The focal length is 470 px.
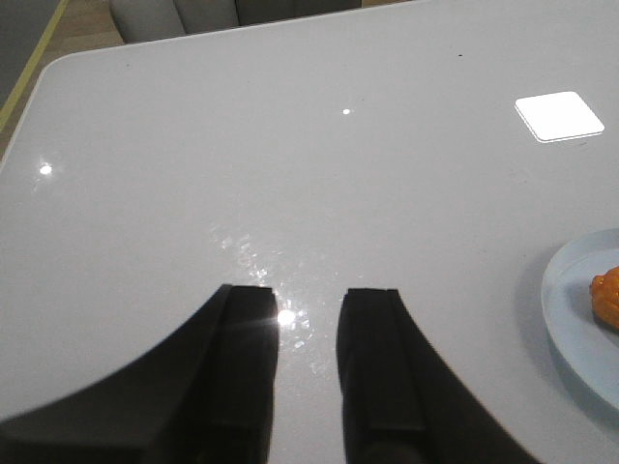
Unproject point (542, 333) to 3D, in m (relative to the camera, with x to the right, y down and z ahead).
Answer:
(0.188, 0.099, 0.388)

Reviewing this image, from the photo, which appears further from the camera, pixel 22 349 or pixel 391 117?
pixel 391 117

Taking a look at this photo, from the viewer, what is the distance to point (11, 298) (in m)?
0.464

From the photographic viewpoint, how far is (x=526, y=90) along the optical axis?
1.982 feet

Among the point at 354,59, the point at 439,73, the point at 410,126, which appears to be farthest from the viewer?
the point at 354,59

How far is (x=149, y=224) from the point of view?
51.3 centimetres

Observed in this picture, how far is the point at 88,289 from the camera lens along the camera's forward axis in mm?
462

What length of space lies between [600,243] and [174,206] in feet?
1.391

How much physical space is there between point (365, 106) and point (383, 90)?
0.140ft

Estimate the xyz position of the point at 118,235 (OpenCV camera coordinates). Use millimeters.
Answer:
(-204, 26, 506)

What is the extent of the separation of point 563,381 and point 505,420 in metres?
0.056

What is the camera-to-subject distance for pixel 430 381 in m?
0.083

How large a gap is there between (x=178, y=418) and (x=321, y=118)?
0.562m

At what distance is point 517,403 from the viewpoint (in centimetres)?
35.3

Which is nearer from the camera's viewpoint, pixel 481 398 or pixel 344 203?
pixel 481 398

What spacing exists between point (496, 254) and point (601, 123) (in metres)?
0.239

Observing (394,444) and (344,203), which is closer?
(394,444)

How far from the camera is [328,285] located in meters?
0.437

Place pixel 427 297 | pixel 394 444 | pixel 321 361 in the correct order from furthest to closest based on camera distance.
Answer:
1. pixel 427 297
2. pixel 321 361
3. pixel 394 444

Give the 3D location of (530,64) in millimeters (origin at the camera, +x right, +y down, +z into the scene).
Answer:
(296, -197, 642)

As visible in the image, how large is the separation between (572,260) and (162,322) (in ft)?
1.212

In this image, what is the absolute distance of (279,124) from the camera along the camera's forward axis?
0.609 m

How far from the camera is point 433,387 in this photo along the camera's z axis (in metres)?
0.082
